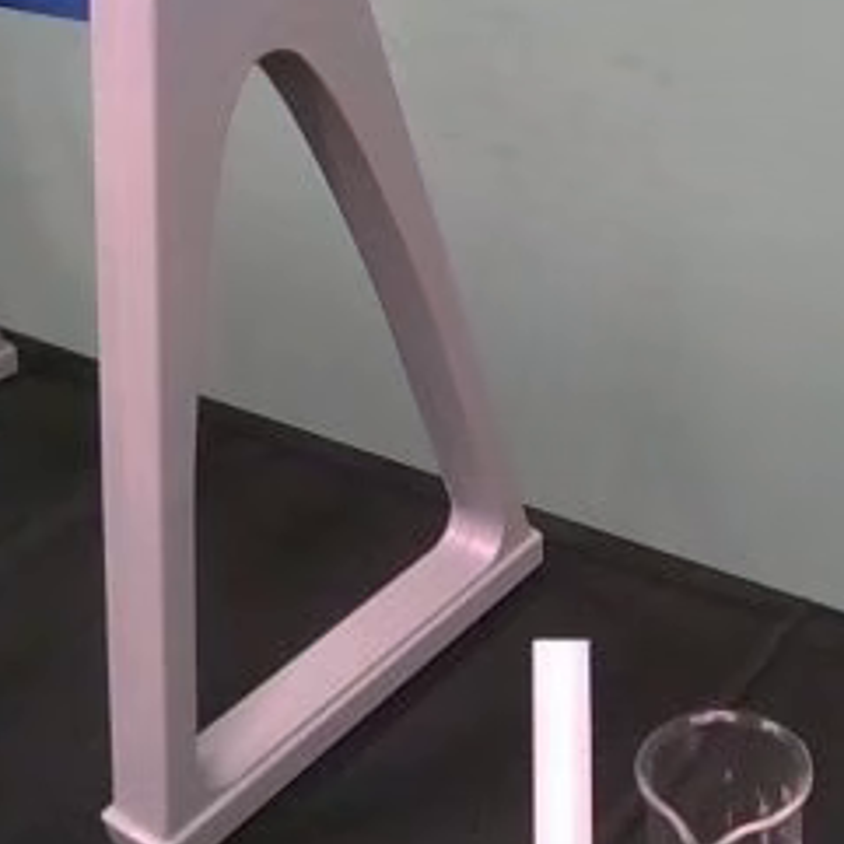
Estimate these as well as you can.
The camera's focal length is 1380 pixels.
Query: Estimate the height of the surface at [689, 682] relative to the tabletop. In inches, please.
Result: 0.0 in
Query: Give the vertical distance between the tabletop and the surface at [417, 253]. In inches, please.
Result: 5.0 in
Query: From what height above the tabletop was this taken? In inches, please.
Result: 11.0 in
